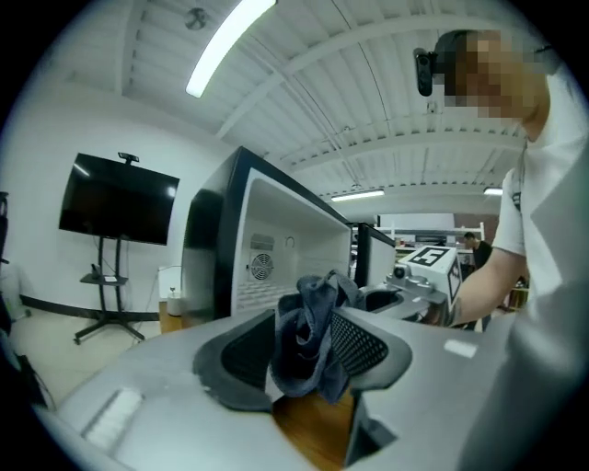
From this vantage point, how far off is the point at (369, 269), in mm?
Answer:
428 mm.
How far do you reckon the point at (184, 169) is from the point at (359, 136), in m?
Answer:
2.541 m.
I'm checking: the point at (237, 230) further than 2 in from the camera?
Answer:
Yes.
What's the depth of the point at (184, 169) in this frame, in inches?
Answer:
57.0 in.
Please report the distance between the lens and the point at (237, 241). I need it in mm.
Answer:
153 mm.
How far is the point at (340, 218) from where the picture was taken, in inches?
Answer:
15.0 in.
